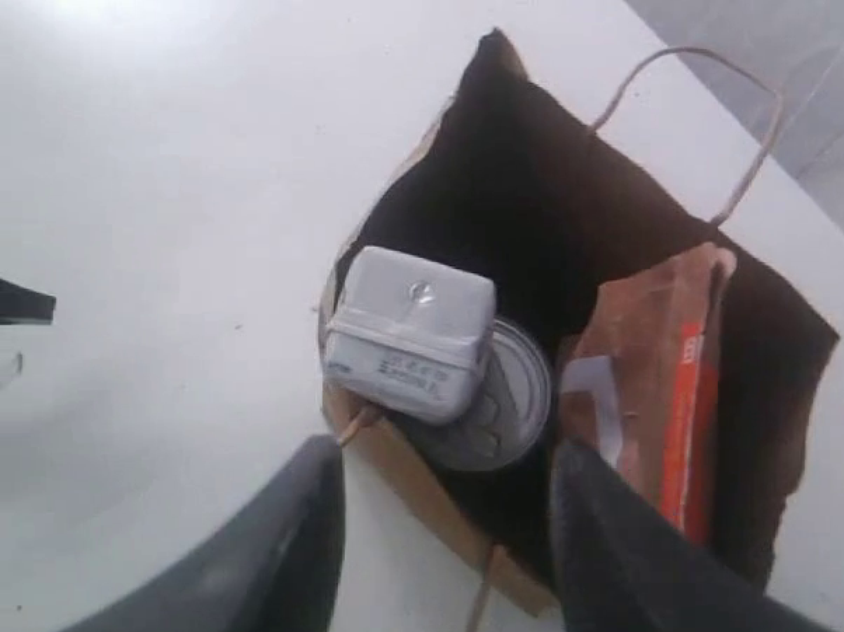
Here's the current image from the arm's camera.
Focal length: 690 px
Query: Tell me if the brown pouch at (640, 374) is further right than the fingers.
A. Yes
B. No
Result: A
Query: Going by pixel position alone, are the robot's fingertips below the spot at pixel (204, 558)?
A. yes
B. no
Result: B
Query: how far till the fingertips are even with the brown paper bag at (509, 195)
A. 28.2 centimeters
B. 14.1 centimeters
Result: A
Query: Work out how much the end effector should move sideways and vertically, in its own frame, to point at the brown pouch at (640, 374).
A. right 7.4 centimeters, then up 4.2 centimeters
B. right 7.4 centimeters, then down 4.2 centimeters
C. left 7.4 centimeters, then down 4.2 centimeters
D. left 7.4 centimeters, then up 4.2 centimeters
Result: B
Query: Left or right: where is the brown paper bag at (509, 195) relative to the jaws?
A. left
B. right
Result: B
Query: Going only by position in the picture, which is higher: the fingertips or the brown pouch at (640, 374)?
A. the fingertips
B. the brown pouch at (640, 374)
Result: B
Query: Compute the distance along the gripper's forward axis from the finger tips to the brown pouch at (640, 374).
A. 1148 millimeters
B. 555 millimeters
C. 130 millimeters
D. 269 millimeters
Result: C
